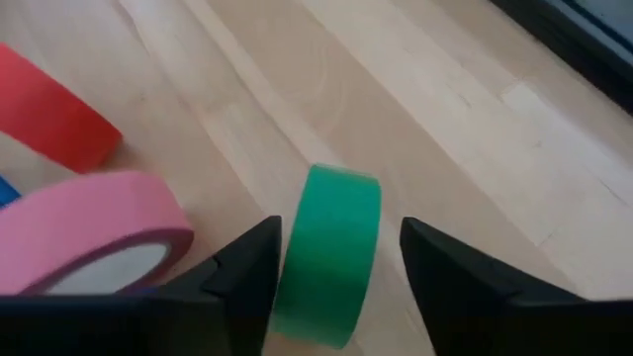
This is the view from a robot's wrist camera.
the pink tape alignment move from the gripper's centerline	left: 7 cm, then up: 1 cm
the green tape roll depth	9 cm
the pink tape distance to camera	9 cm
